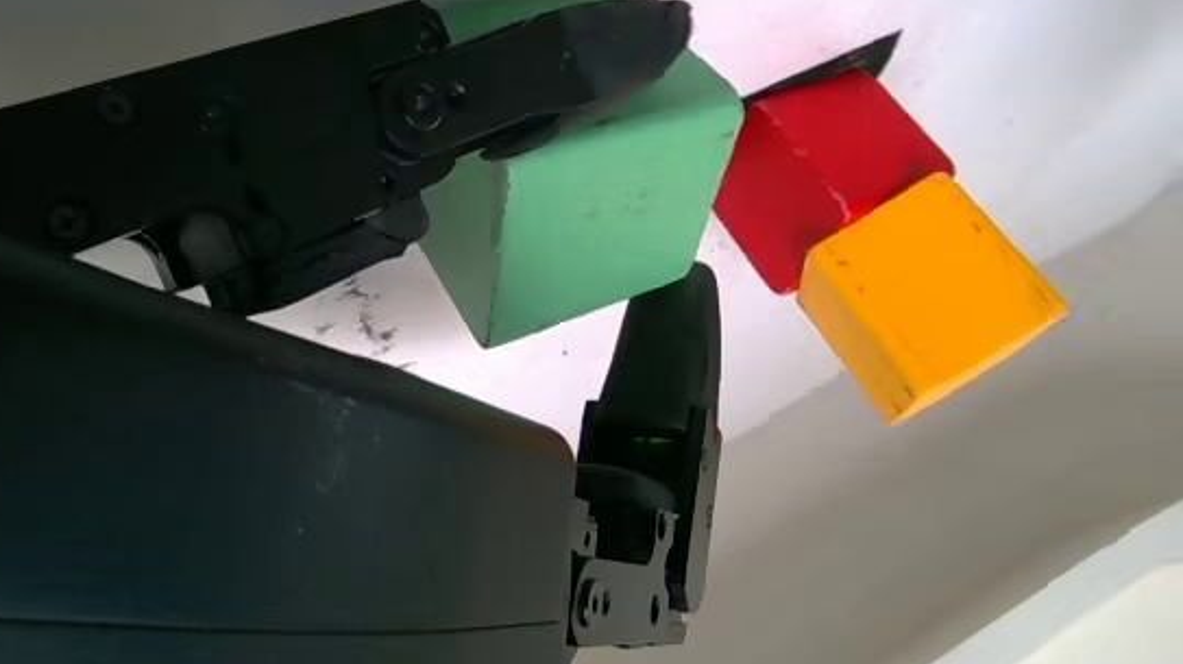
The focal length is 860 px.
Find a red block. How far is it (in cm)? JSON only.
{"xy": [831, 146], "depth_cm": 24.0}
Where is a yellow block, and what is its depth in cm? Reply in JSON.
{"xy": [918, 294], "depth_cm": 21.7}
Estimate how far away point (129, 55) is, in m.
0.135
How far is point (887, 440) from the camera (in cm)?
82.6
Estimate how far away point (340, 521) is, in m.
0.070
